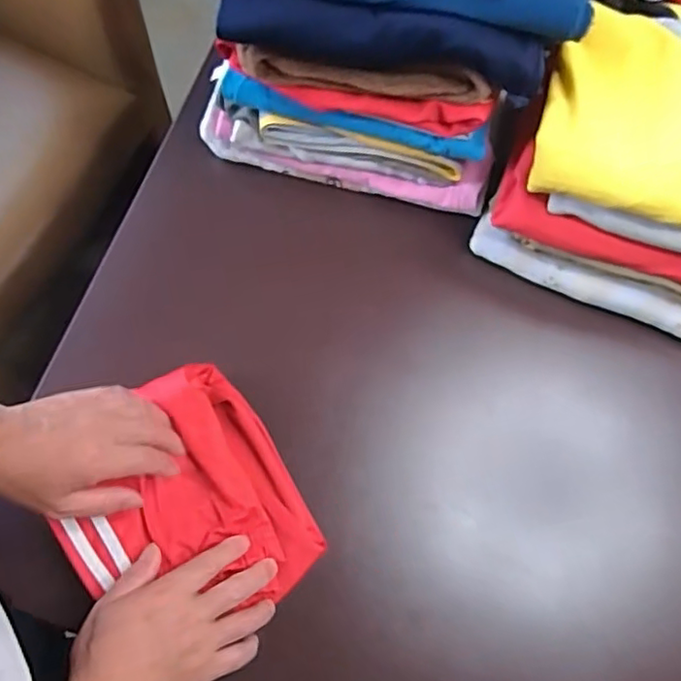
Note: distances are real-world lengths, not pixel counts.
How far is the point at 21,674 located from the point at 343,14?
20.70 inches

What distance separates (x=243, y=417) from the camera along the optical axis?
58.2 centimetres

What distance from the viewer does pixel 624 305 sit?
630mm

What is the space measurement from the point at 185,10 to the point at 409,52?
145.7 centimetres

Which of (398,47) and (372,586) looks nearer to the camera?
(398,47)

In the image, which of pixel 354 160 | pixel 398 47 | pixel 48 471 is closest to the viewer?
pixel 48 471

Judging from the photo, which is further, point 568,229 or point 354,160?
point 354,160

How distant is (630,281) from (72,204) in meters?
0.97

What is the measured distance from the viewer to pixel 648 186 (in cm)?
50.6

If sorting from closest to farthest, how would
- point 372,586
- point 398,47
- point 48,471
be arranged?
point 48,471 < point 398,47 < point 372,586

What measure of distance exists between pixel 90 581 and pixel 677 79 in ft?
2.14

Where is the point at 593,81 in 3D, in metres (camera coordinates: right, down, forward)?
(0.215, -0.217, 0.530)

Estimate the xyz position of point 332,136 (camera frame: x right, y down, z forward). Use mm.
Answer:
(-7, -199, 619)

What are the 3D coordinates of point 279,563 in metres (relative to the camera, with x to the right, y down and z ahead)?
(-0.055, 0.205, 0.539)

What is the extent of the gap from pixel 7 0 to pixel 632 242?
3.721ft

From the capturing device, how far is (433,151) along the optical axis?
23.89 inches

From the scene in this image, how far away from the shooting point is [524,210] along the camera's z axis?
1.908 feet

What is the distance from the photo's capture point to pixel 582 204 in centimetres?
54.3

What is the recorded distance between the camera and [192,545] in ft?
1.76

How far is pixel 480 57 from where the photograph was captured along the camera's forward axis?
0.50 metres

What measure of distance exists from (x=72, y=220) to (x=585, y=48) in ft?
3.05

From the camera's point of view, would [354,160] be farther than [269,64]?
Yes

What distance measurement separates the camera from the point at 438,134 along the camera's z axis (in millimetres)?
585
